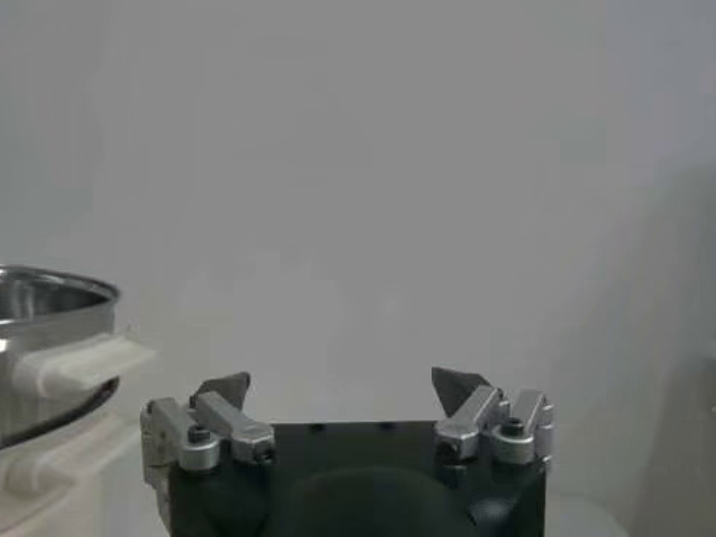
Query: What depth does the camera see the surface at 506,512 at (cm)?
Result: 13.2
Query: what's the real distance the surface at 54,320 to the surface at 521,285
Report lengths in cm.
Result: 45.5
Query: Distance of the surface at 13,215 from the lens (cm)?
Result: 58.4
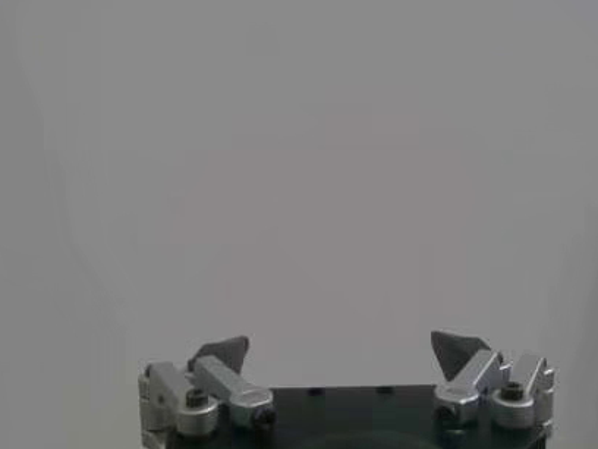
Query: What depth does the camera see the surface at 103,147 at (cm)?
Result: 64.3
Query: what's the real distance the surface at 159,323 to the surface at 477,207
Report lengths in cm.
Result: 41.4
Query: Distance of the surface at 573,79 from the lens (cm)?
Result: 60.0
